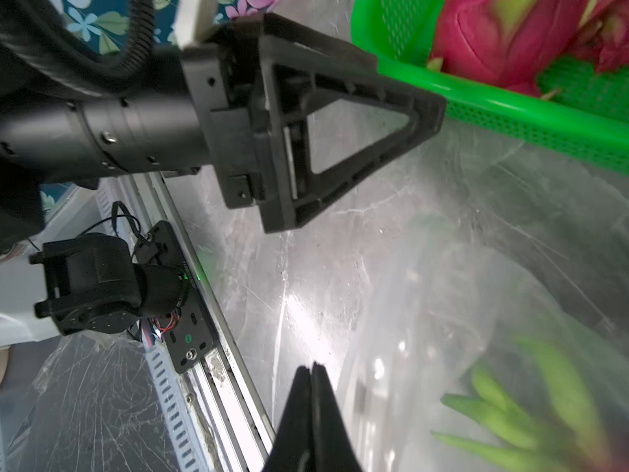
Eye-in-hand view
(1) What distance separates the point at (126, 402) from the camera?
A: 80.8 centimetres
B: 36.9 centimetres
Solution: B: 36.9 centimetres
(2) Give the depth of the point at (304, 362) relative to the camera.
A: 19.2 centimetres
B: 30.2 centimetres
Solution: B: 30.2 centimetres
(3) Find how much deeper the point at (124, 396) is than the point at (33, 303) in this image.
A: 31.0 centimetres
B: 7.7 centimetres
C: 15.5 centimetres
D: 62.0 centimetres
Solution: C: 15.5 centimetres
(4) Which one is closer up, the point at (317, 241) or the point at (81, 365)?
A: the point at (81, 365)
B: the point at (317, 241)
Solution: B: the point at (317, 241)
